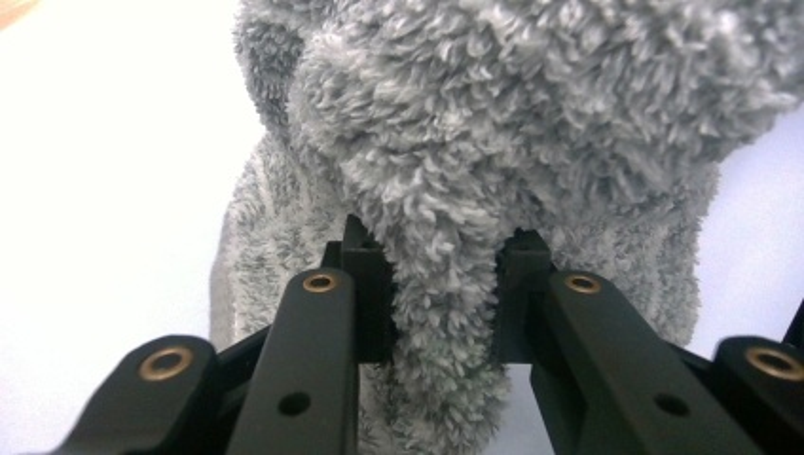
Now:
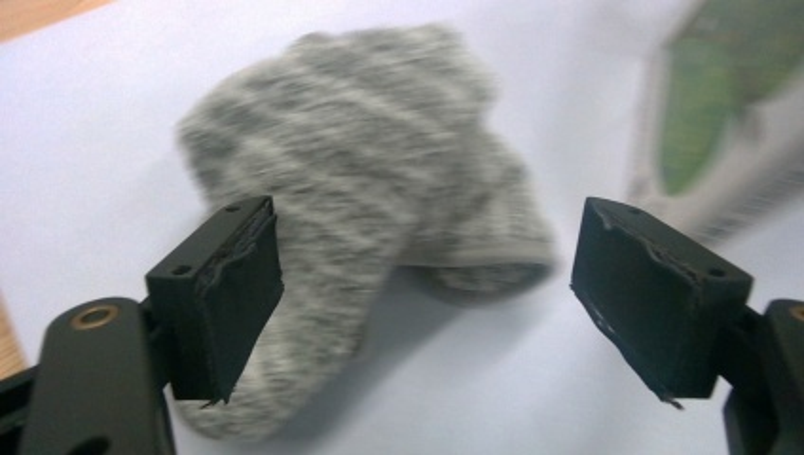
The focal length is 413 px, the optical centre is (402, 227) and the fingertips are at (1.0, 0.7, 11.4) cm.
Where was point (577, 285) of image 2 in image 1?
[291, 287]
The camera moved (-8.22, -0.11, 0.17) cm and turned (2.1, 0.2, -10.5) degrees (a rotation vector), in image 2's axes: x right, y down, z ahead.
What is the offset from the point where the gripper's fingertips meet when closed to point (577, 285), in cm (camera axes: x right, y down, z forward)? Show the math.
Match in image 1: (291, 287)
Lens distortion: small
With the camera's turn undone = (291, 287) rotated by (-2.1, -0.2, 10.5) degrees = (278, 281)
Disparity in x = 278 - 577 = -299 px
Pixels from centre = 278 - 402 = -124 px
Depth = (focal length × move right - pixels from centre × move ahead) / disparity = (413 × (-8.22) - (-124) × 0.17) / (-299) = (-3394.86 - (-21.08)) / (-299) = -3373.78 / (-299) = 11.3 cm
Right of the camera = (x - centre x) × depth / focal length = (577 - 402) × 11.3 / 413 = 4.8 cm
Down from the camera = (y - centre y) × depth / focal length = (285 - 227) × 11.3 / 413 = 1.6 cm
From the fingertips = (right, down, depth) - fingertips = (4.8, 1.6, 11.3) - (1.0, 0.7, 11.4) = (3.8, 0.9, -0.1) cm
Would the fingertips close on that exact spot? maybe
